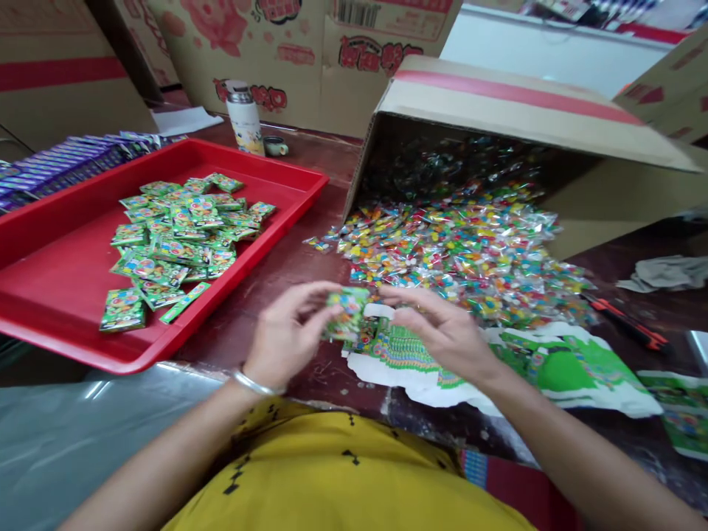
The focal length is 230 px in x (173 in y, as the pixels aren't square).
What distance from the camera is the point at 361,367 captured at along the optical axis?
34.4cm

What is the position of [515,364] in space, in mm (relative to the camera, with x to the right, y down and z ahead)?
(245, 201, 368)

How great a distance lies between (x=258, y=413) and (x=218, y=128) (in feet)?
3.26

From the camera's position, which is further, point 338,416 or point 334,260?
point 334,260

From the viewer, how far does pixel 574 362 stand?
1.245 feet

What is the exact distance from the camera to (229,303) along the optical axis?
37.7 centimetres

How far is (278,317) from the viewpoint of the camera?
0.716 feet

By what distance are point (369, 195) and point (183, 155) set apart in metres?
0.44

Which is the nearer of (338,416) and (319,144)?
(338,416)

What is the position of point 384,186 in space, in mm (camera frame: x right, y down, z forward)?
(78, -272, 601)

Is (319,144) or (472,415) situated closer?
(472,415)

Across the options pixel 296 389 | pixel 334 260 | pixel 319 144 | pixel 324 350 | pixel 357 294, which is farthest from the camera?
pixel 319 144

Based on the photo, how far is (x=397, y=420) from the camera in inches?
12.54

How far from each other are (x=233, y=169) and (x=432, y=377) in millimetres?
716

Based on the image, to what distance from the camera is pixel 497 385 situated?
22.7 cm

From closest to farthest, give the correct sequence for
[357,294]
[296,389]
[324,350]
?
[357,294] < [296,389] < [324,350]

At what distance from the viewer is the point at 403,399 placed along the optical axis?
0.34m

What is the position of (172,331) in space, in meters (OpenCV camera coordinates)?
(-0.218, 0.105, 0.268)

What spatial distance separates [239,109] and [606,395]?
3.186 feet

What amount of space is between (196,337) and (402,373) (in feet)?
1.02

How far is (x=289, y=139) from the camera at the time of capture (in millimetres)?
745

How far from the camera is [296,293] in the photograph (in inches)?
9.21

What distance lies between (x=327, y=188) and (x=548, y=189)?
1.538ft
